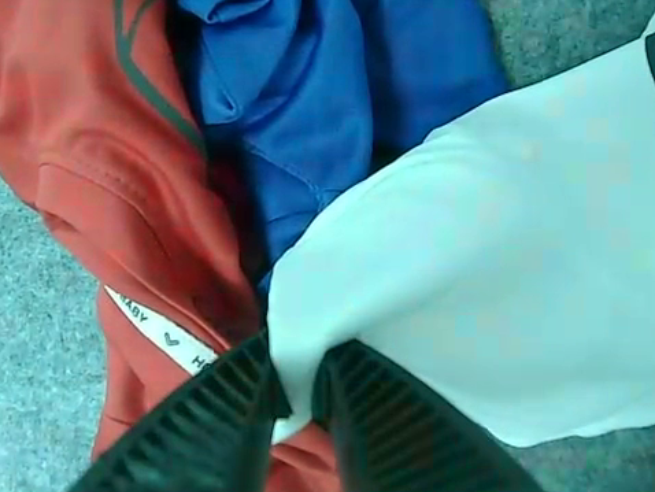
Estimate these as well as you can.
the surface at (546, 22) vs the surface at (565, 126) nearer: surface at (565, 126)
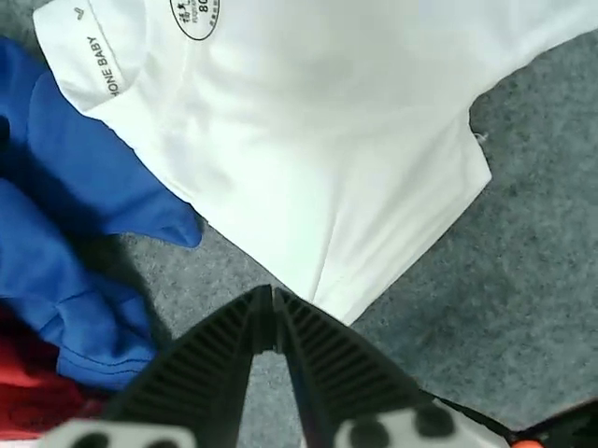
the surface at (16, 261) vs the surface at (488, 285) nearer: surface at (16, 261)
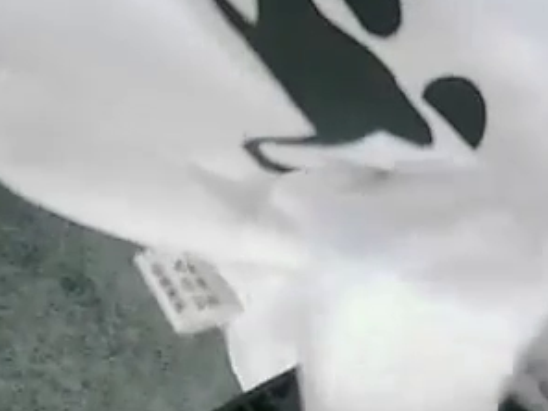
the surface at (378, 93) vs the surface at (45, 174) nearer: surface at (378, 93)
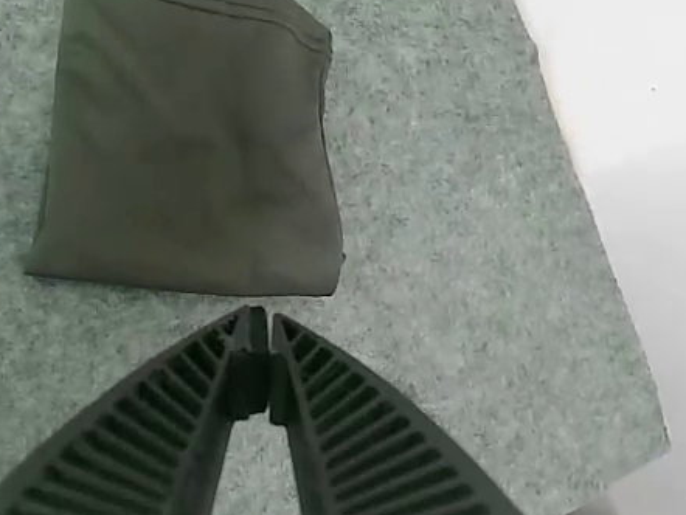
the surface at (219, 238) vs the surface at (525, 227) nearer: surface at (219, 238)
